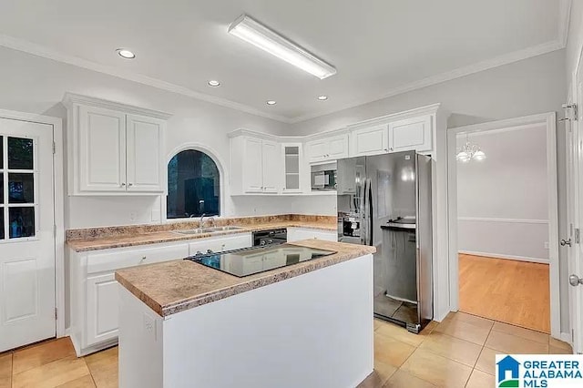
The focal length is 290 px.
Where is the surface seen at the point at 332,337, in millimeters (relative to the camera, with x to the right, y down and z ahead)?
(266, 921, 1843)

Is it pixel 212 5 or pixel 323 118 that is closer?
pixel 212 5

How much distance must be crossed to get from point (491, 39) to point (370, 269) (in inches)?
94.7

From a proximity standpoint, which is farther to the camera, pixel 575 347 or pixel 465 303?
pixel 465 303

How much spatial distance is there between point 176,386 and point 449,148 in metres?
3.43

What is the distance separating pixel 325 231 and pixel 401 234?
1148mm

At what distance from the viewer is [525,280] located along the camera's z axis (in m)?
4.38

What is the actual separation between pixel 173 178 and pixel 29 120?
1.51 m

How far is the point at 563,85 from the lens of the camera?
8.86 feet

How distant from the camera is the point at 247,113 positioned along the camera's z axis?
181 inches

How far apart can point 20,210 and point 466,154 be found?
6081 mm

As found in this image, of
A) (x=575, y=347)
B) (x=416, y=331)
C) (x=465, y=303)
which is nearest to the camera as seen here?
(x=575, y=347)

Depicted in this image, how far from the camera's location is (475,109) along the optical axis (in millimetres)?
3182

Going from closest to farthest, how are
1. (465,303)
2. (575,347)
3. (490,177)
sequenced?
(575,347)
(465,303)
(490,177)

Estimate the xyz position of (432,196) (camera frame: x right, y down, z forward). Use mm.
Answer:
(1555, 25, 3170)

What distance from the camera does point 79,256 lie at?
2463 millimetres

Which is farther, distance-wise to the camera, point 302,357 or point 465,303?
point 465,303

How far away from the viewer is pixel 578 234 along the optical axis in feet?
5.98

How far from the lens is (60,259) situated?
9.20 ft

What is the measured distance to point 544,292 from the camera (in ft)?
12.5

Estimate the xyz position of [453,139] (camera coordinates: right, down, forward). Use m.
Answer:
(1.88, -0.63, 3.35)

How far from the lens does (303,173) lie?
185 inches

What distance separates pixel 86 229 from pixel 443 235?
3.84 m
